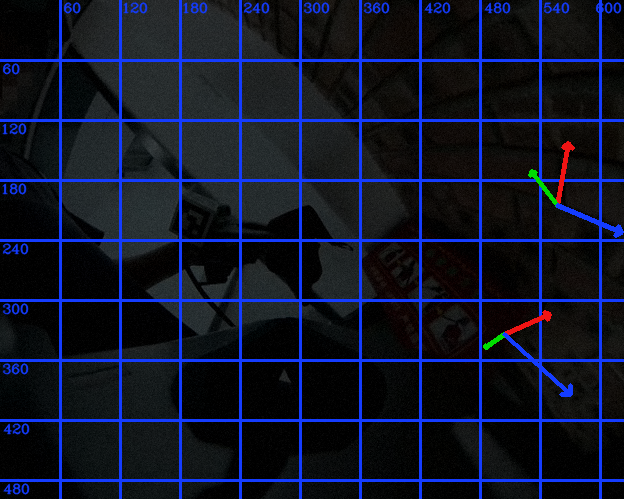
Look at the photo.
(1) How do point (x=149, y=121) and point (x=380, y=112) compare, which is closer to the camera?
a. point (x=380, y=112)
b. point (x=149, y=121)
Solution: a.
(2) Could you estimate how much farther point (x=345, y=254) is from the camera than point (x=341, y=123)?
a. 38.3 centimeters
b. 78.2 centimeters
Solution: a.
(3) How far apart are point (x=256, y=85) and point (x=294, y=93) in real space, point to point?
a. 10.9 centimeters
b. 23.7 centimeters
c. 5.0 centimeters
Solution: a.
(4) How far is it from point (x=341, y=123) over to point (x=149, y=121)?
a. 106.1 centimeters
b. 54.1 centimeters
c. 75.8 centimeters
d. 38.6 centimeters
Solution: c.
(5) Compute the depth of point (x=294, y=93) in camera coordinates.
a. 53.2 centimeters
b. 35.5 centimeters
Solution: b.
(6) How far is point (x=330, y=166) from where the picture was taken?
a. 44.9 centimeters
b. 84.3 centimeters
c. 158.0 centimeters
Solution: a.
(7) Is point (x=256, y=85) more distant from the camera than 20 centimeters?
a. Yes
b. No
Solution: a.
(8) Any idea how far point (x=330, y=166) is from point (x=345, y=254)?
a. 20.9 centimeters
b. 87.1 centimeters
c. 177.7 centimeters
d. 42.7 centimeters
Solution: d.
